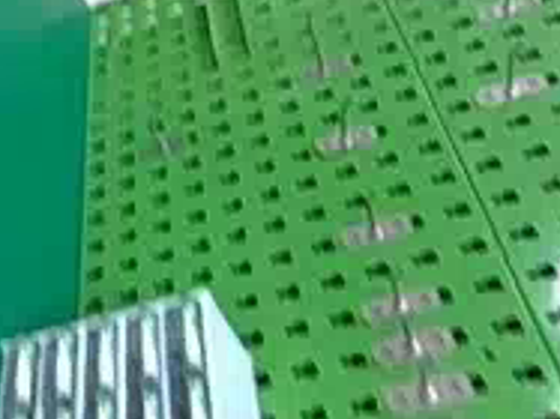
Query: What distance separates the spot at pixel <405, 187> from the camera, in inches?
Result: 32.1 inches.
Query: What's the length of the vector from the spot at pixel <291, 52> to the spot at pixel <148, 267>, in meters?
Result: 0.412 meters.
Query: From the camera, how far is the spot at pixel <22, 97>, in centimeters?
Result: 83.4 centimeters.
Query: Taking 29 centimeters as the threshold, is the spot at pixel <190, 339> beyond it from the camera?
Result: Yes.
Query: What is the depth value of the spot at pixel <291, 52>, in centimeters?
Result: 101.7 centimeters.
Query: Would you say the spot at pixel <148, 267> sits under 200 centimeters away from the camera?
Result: Yes.
